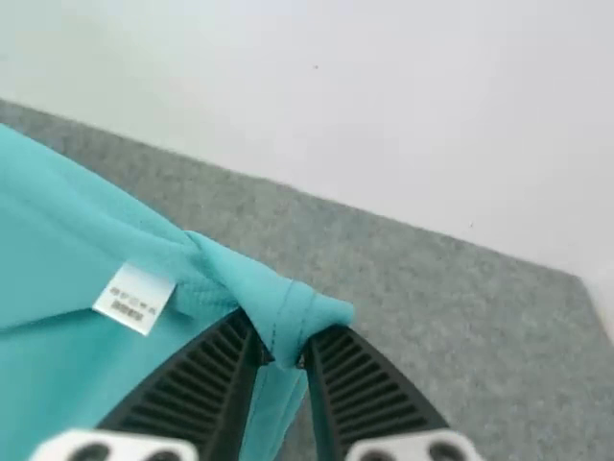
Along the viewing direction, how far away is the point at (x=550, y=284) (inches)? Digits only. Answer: 18.6
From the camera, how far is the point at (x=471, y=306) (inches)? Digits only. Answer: 16.2
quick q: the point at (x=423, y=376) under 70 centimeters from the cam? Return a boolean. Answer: true
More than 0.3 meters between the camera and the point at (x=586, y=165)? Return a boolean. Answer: true
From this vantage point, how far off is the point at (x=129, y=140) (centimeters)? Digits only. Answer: 39.8
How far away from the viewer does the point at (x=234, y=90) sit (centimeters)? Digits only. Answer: 37.9
